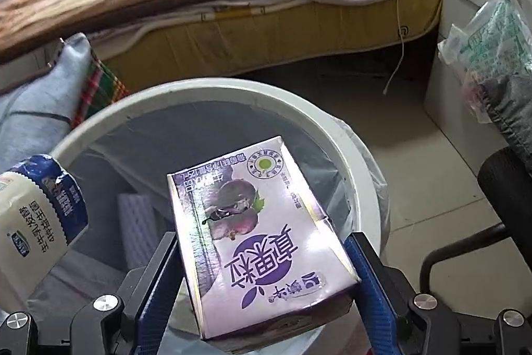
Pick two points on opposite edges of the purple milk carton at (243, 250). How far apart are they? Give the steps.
Physical size ≈ 5.0 cm
Endpoints: (185, 271), (329, 220)
Apparent size = √((329 − 185)² + (271 − 220)²) = 153 px
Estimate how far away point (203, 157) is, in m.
0.275
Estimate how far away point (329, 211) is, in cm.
19.8
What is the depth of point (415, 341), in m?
0.064
